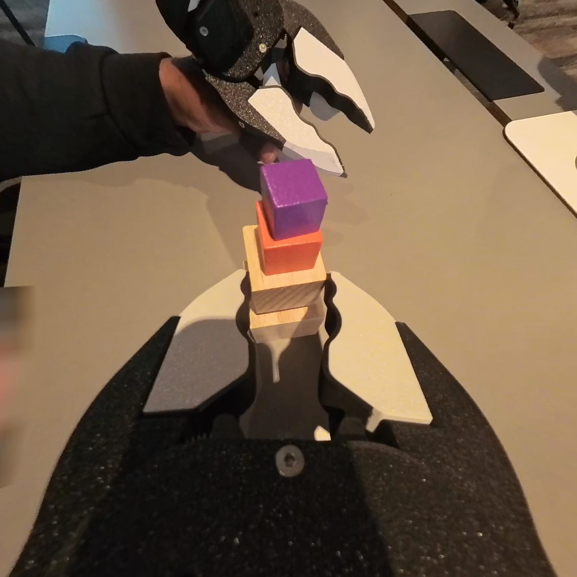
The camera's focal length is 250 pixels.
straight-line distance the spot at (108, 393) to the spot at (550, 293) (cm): 33.7
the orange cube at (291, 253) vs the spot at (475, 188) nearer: orange cube at (291, 253)
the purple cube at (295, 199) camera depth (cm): 8.4
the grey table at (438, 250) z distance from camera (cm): 24.6
